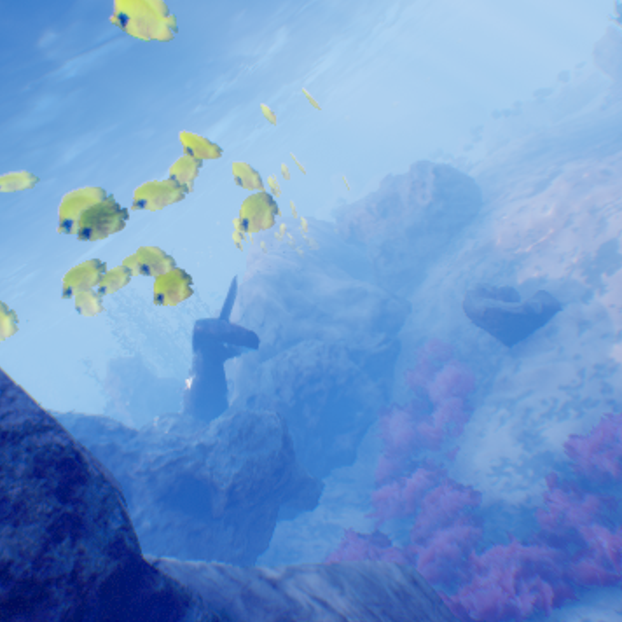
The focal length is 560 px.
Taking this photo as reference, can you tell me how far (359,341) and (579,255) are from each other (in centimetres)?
689

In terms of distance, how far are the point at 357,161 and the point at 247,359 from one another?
1752 inches

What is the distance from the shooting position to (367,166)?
192ft

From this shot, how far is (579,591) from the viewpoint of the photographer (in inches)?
365

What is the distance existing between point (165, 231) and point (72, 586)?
60760 millimetres

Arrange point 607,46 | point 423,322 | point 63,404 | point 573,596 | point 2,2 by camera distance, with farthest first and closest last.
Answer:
point 63,404
point 607,46
point 423,322
point 2,2
point 573,596

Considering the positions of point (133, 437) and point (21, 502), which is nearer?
point (21, 502)

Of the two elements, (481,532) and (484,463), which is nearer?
(481,532)

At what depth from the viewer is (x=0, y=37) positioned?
1246 centimetres

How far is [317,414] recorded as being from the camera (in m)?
16.9

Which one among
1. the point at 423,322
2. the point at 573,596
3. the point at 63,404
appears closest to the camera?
the point at 573,596

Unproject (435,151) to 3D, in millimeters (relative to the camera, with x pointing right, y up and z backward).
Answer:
(7298, 9726, -34204)

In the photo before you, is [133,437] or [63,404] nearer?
[133,437]

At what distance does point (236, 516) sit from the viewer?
488 inches

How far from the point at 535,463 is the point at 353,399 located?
262 inches

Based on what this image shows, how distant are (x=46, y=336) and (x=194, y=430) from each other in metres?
69.2

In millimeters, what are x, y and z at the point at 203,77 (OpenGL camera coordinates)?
(-5175, 11160, -25394)

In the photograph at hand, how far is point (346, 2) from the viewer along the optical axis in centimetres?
3104

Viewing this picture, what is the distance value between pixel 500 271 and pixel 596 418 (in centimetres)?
613

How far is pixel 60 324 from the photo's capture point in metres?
72.0

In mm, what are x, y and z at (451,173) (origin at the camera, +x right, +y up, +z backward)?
(5227, 5319, -21885)

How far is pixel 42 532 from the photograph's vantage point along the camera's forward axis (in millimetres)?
4620

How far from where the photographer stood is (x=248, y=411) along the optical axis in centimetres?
1284
